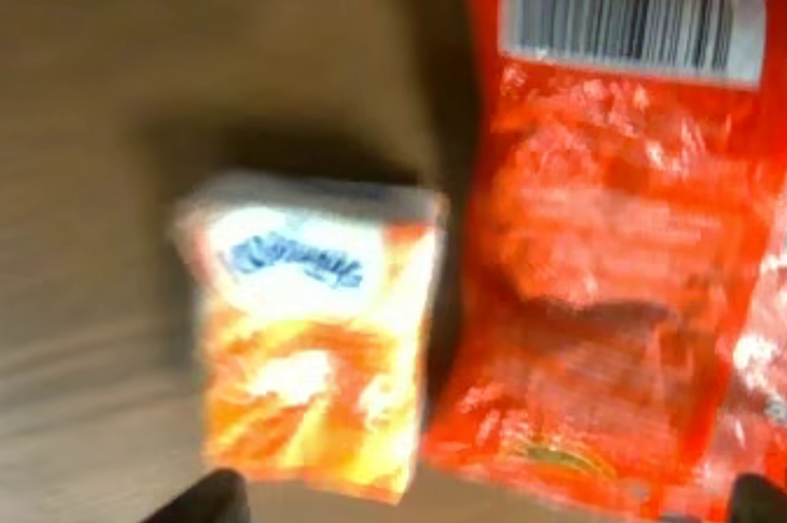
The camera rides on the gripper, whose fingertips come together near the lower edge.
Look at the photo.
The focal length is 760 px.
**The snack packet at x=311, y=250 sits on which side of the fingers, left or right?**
left

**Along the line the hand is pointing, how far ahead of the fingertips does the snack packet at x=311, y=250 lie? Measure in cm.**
6.7 cm

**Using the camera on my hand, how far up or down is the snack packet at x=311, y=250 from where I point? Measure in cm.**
up by 0.4 cm

